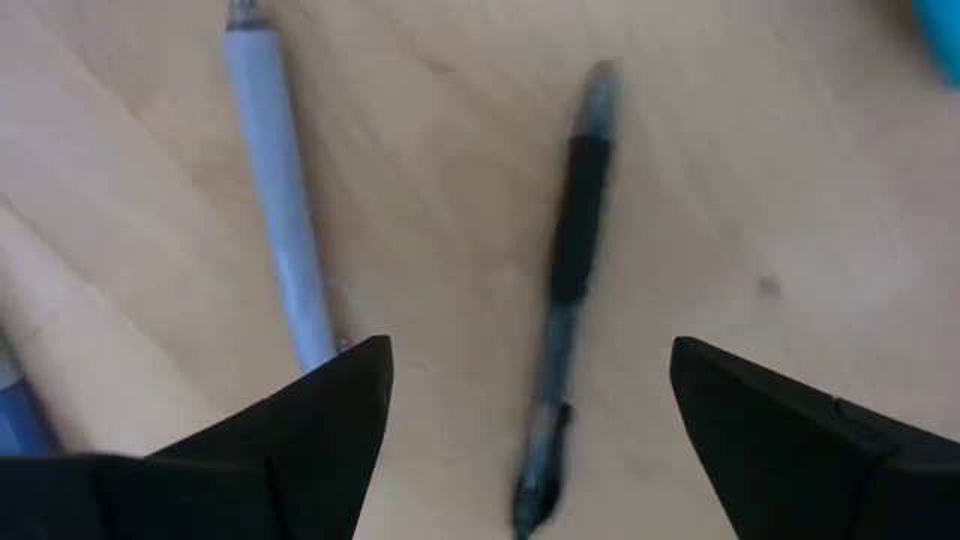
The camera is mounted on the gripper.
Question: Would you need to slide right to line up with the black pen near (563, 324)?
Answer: Yes

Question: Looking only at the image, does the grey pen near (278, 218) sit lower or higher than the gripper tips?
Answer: Higher

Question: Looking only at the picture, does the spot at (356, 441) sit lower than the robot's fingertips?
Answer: Yes

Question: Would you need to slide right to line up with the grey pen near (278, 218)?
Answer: No

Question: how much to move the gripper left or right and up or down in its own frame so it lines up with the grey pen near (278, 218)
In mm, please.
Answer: left 60; up 27

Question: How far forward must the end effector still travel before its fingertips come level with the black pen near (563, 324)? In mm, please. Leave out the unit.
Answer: 19

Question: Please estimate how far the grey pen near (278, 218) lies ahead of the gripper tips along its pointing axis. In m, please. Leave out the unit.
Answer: 0.018

